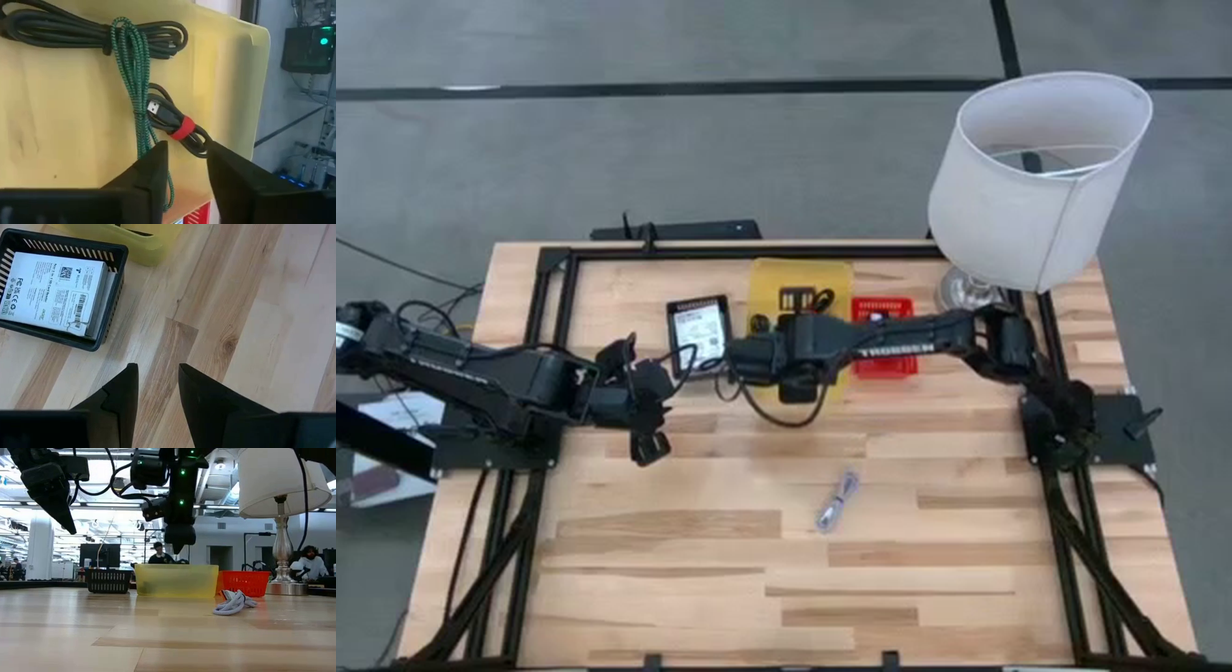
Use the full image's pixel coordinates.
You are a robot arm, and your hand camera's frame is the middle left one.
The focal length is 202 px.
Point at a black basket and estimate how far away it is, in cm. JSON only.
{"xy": [112, 298], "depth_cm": 20.4}
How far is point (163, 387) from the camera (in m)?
0.224
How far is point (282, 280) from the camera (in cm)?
23.0
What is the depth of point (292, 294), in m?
0.225
